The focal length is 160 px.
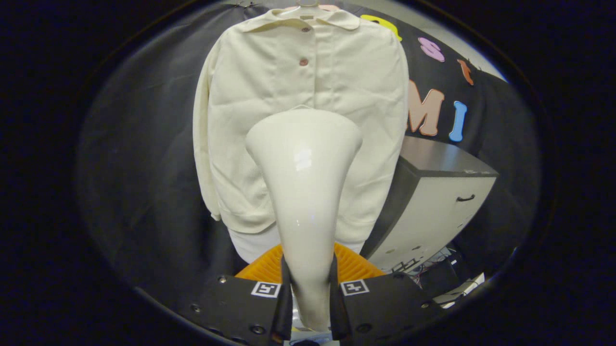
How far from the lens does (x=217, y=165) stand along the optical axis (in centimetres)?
25.4

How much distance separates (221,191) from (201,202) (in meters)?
0.236

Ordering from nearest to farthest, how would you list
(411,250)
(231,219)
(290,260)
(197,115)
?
(290,260)
(197,115)
(231,219)
(411,250)

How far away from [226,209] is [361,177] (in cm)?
28.2

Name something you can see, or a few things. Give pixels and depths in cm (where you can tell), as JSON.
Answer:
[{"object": "hanger", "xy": [308, 6]}, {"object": "booth wall", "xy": [140, 158]}, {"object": "jacket", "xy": [308, 96], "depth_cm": 21.0}, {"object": "cabinet", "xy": [433, 206], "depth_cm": 29.8}, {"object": "garment steamer", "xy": [304, 192], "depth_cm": 9.4}]

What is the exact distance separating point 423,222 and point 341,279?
1.280 ft

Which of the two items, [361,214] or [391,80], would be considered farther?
[361,214]

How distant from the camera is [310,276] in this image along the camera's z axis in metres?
0.091

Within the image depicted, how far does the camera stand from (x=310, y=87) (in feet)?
0.662

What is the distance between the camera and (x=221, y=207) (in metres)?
0.303

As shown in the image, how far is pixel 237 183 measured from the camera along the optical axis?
0.271m

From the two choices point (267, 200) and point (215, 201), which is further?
point (215, 201)

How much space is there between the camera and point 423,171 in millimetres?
241

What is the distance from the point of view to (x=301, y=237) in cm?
9.5

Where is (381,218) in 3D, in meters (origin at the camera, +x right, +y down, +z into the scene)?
(0.176, 0.113, 0.361)

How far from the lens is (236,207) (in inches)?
11.35

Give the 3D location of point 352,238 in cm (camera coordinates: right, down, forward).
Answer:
(8.9, 15.1, 32.1)

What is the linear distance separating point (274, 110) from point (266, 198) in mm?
181
